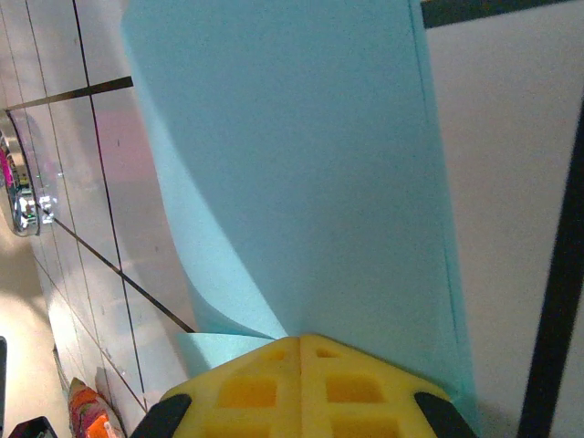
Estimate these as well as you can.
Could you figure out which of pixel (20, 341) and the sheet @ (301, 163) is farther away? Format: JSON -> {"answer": "pixel (20, 341)"}
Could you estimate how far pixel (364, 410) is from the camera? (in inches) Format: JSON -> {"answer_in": 2.3}
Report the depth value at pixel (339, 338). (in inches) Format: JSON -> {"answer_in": 3.3}
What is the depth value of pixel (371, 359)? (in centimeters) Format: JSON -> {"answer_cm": 7.6}
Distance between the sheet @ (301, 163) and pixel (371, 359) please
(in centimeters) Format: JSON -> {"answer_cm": 4.5}
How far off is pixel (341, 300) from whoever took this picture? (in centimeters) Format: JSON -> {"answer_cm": 8.0}
